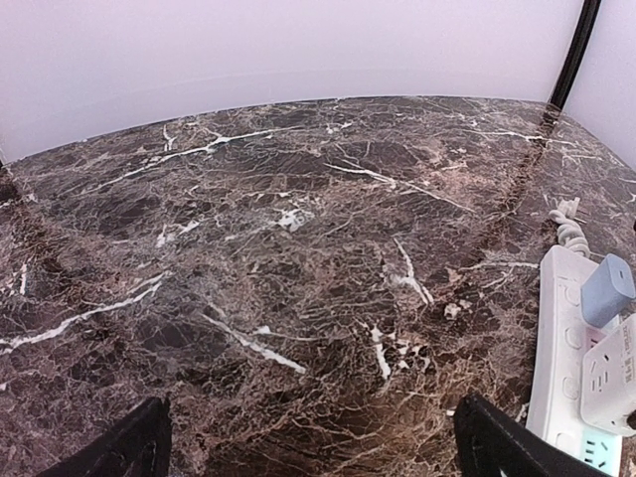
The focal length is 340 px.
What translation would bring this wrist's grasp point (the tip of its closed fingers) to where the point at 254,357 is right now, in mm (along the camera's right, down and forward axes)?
(-39, 25, 125)

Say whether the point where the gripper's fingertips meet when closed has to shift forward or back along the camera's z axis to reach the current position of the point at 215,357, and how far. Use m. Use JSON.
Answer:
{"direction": "forward", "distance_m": 0.123}

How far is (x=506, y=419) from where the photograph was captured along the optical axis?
7.2 cm

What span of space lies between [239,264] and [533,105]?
696 millimetres

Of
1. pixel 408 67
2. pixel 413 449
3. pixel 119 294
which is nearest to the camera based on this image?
pixel 413 449

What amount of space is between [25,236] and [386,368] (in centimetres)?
37.3

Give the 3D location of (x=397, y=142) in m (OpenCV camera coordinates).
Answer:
(0.112, -0.123, 0.412)

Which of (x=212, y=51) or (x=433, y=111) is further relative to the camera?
(x=433, y=111)

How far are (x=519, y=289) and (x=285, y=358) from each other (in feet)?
0.690

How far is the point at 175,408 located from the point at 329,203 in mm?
224

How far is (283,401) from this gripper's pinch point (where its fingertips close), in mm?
117

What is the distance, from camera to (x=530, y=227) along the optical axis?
32.0cm

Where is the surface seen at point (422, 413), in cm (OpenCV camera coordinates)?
(7.3, 11.3, 19.3)

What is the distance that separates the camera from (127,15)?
13.14 inches

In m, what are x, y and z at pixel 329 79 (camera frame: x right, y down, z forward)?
(0.031, -0.253, 0.498)

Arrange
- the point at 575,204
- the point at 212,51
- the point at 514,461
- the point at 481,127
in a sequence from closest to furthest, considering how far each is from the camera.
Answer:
the point at 514,461
the point at 575,204
the point at 212,51
the point at 481,127

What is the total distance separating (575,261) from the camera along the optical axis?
0.806 feet

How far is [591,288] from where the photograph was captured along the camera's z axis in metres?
0.204

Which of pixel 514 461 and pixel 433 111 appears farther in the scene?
pixel 433 111

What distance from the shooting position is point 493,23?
487 millimetres

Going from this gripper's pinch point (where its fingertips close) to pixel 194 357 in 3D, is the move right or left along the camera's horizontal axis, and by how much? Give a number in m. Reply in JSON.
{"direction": "left", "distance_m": 0.081}

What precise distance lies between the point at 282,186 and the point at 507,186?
27.0cm

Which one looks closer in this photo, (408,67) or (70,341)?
(70,341)

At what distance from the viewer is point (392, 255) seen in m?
0.283

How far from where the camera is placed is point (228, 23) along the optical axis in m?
0.391

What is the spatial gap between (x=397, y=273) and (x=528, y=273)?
0.134 metres

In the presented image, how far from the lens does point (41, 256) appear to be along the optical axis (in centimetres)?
26.2
